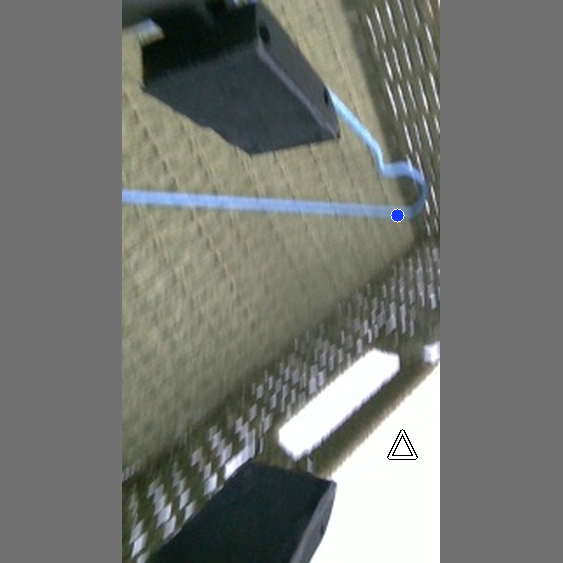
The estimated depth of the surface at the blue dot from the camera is 32.6 centimetres.
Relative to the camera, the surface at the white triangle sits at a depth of 38.9 centimetres.
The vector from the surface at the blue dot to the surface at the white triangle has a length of 23.6 centimetres.
